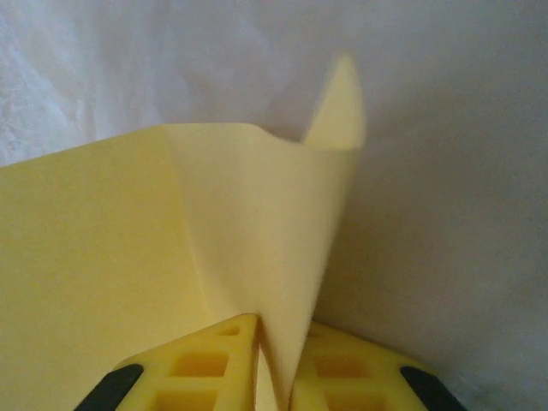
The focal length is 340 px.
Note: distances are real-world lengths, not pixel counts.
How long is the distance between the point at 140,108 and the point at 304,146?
0.065m

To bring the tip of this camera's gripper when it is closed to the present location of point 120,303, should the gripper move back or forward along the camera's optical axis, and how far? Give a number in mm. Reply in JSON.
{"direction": "forward", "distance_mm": 21}

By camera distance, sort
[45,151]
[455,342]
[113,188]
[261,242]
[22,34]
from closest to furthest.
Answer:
[455,342], [261,242], [113,188], [22,34], [45,151]

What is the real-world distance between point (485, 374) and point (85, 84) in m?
0.147

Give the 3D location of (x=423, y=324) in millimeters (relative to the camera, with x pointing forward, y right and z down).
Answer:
(64, 30, 22)

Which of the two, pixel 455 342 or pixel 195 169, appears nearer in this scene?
pixel 455 342

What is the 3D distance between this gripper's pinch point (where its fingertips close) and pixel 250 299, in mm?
11

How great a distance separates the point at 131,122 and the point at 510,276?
111 mm

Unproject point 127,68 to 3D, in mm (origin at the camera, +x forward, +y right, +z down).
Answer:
(101, -43, -42)

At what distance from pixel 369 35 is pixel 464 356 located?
0.188 feet

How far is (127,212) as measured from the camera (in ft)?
0.366

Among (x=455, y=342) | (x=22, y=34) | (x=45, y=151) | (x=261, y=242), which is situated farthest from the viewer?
(x=45, y=151)

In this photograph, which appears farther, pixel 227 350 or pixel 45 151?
pixel 45 151

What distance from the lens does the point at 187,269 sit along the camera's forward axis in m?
0.118

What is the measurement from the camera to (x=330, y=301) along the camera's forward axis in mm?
79

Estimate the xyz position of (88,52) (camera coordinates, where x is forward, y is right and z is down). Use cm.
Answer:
(11.4, -6.1, -5.3)

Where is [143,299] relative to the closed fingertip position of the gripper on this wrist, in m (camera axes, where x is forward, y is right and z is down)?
(0.022, -0.044, -0.003)

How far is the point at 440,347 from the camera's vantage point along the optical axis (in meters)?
0.063

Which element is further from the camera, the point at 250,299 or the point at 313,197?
the point at 250,299

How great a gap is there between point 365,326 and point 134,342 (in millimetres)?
85

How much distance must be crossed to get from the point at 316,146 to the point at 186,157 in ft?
0.159

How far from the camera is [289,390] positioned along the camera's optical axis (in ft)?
0.203

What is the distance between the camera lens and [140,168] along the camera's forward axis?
4.22 inches

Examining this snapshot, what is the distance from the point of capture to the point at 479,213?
4.9cm

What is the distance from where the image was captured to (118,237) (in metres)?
0.114

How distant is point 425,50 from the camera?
1.79 inches

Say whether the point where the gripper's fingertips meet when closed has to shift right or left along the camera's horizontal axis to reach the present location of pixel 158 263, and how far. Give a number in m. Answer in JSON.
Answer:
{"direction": "left", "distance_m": 0.038}
